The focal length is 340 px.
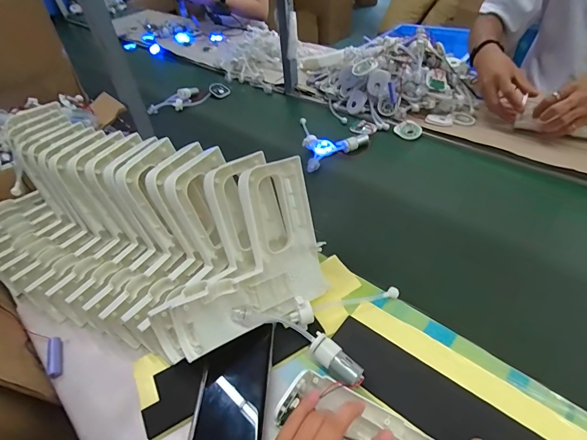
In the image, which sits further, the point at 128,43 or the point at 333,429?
the point at 128,43

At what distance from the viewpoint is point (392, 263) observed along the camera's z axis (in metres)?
0.724

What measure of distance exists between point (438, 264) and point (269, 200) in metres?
0.442

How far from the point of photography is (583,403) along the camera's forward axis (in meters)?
0.567

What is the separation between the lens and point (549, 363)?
61.5 centimetres

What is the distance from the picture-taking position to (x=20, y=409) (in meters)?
0.374

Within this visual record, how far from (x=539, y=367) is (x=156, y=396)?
65.0cm

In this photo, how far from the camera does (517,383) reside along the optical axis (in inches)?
14.24

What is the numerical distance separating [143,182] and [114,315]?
16.0 centimetres

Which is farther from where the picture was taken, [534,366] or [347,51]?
[347,51]

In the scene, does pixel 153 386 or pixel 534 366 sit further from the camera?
pixel 534 366

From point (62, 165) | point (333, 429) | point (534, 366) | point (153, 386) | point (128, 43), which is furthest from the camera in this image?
point (128, 43)

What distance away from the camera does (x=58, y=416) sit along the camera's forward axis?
408 millimetres

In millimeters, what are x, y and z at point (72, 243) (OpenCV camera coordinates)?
(-330, 35, 511)

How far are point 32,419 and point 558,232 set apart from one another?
0.862m

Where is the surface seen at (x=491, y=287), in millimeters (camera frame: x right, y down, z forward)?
(400, 137, 688)

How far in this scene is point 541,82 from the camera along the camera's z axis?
93.2cm

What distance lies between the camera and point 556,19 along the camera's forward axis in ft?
2.759

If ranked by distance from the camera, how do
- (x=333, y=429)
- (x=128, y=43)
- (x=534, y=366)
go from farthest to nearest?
(x=128, y=43), (x=534, y=366), (x=333, y=429)

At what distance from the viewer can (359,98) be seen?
2.709 ft

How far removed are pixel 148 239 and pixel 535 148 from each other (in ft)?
2.469

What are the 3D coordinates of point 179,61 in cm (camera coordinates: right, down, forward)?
(-42.4, -59.0, 127.3)

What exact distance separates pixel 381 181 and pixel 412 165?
7.5 centimetres
